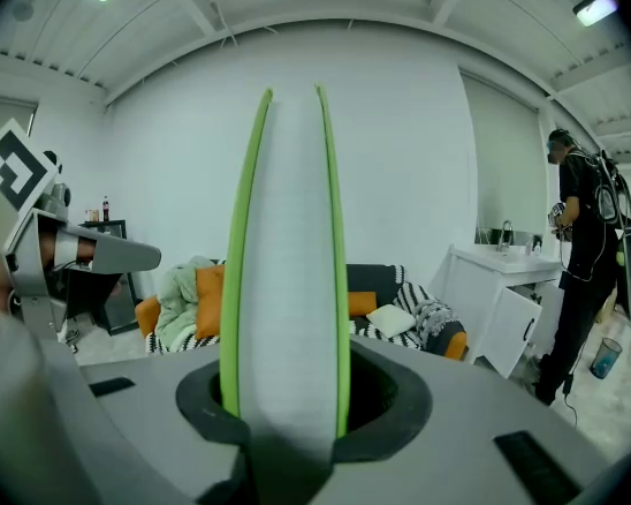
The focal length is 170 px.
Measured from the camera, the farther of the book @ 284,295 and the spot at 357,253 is the spot at 357,253.
